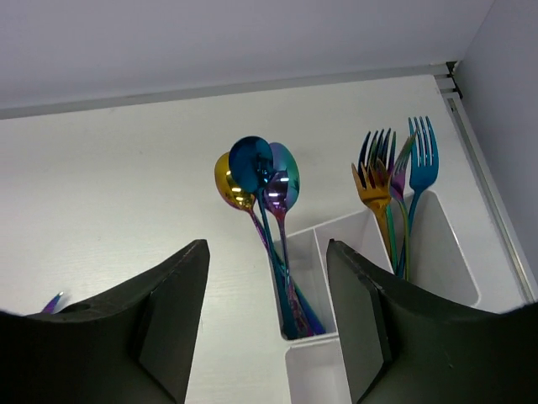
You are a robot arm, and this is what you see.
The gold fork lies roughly 15cm from the fingertips.
